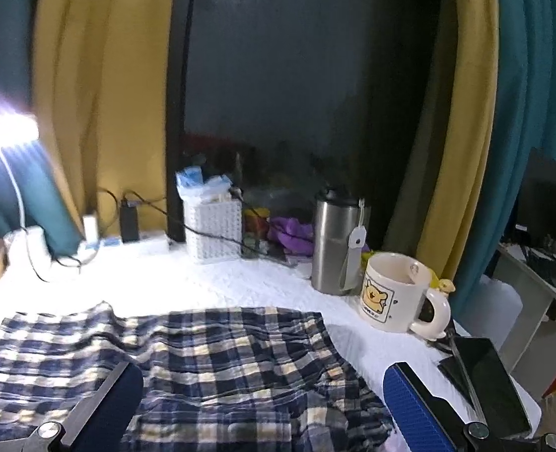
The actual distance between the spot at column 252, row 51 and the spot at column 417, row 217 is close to 55.0 centimeters.
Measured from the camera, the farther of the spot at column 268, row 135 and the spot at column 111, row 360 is the spot at column 268, row 135.
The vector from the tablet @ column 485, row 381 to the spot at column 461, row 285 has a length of 54.6 centimeters.
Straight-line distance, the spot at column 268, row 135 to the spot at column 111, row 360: 53.2 centimeters.
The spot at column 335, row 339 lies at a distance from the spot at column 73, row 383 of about 32.5 centimeters.
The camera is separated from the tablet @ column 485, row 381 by 27.0 centimeters.
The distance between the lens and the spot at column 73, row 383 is 24.2 centimeters.
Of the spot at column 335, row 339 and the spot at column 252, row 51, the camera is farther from the spot at column 252, row 51.
